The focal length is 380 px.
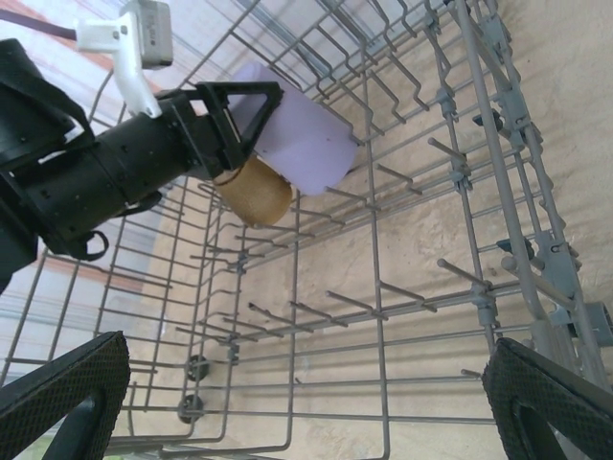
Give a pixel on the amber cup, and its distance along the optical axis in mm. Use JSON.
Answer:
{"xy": [254, 192], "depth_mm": 418}

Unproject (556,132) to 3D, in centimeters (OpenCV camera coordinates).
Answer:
(20.0, -7.6, 29.8)

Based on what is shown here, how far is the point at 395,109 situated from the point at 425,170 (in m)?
0.102

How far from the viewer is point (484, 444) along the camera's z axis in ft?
0.858

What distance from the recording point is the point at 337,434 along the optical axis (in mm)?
350

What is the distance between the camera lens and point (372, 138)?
0.421 metres

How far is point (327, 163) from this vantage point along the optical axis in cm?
37.4

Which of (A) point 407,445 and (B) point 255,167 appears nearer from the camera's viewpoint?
(A) point 407,445

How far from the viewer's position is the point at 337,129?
0.374 meters

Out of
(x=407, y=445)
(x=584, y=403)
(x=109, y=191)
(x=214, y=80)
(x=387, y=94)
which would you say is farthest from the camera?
(x=214, y=80)

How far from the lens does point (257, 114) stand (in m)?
0.317

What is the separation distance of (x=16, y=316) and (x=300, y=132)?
0.708 metres

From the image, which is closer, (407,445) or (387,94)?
(407,445)

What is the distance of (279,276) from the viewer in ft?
1.617

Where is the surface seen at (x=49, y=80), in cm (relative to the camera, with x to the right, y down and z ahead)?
(-46.0, -26.6, 67.5)

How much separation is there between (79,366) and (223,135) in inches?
8.99

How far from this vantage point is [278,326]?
46.3 centimetres

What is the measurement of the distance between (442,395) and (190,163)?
10.65 inches
